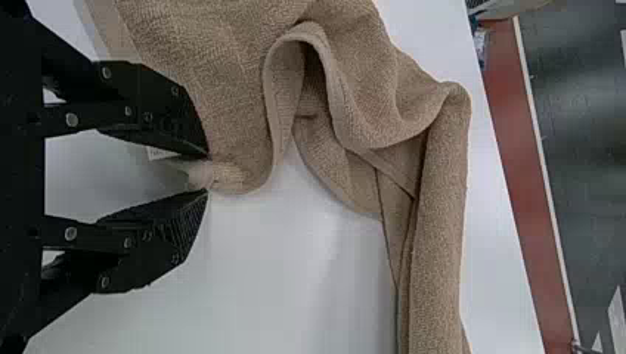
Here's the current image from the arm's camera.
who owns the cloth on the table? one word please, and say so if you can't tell unknown
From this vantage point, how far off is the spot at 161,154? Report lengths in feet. 0.6
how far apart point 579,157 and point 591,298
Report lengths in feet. 4.6
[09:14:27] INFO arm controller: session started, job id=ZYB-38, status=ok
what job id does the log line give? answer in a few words ZYB-38
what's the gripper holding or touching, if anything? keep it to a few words the corner of a brown towel
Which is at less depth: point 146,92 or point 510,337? point 146,92
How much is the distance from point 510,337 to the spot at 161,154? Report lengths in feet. 1.5
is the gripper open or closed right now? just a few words closed, or very nearly
